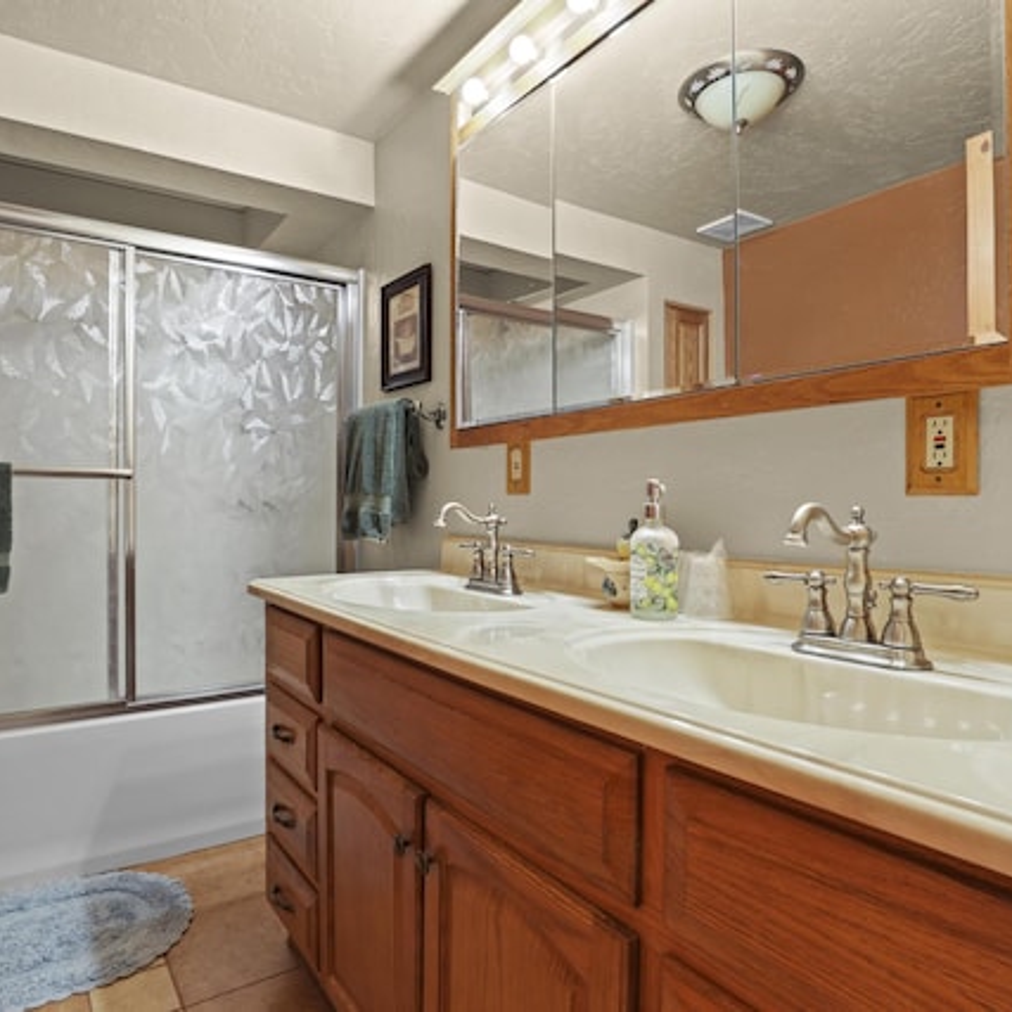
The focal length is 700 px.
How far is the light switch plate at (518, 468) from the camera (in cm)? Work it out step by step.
Endpoints: (518, 440), (518, 495)
Actual span ≈ 13.2 cm
Span in pixels = 495 - 440 = 55 px
Distance from the camera = focal length × actual span / span in pixels = 700 × 13.2 / 55 = 168.0 cm
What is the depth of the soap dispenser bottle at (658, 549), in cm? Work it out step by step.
Endpoints: (654, 478), (654, 619)
Actual span ≈ 22.9 cm
Span in pixels = 619 - 478 = 141 px
Distance from the camera = focal length × actual span / span in pixels = 700 × 22.9 / 141 = 113.7 cm
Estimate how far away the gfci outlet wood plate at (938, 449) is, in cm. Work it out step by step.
Endpoints: (942, 393), (942, 496)
Actual span ≈ 13.4 cm
Span in pixels = 496 - 393 = 103 px
Distance from the camera = focal length × actual span / span in pixels = 700 × 13.4 / 103 = 91.1 cm
